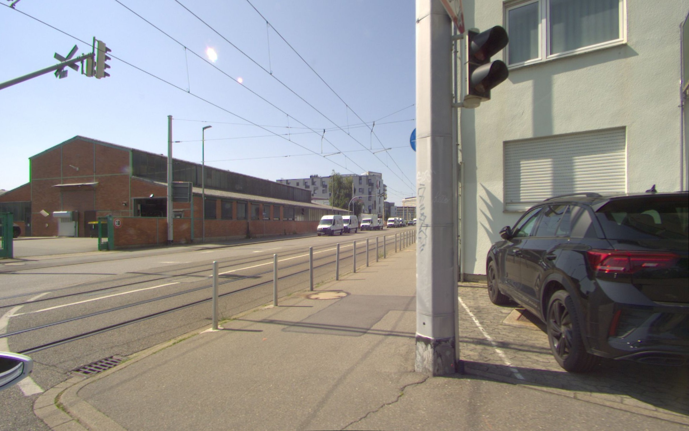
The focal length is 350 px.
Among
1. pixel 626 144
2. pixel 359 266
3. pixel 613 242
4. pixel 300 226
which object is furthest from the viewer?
pixel 300 226

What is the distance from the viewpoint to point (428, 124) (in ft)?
10.2

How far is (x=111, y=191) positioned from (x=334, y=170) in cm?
5252

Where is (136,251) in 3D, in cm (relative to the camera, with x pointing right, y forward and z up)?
(-1242, 2100, -167)

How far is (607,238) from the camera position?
279 cm

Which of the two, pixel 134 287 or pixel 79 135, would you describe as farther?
pixel 79 135

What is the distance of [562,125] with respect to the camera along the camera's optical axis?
21.8 feet

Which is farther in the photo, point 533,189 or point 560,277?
point 533,189

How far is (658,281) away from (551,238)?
123 cm

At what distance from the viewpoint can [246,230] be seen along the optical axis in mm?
35869

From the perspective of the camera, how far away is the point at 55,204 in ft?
108

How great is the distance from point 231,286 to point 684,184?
351 inches

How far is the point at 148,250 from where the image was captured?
22.0 meters

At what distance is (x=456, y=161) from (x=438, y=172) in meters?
0.20

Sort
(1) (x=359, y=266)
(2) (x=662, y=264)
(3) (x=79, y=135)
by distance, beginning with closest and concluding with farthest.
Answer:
1. (2) (x=662, y=264)
2. (1) (x=359, y=266)
3. (3) (x=79, y=135)

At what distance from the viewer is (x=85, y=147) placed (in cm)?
3194

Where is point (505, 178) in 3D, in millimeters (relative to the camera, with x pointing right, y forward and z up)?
(3327, 7280, 864)

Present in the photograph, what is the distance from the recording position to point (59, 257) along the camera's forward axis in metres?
17.4

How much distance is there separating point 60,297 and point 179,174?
101 ft

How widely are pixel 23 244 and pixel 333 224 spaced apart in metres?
29.4

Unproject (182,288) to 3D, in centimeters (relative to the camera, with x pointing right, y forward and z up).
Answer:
(-372, 804, -146)

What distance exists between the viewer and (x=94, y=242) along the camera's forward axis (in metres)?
24.3

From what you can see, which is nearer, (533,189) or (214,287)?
(533,189)
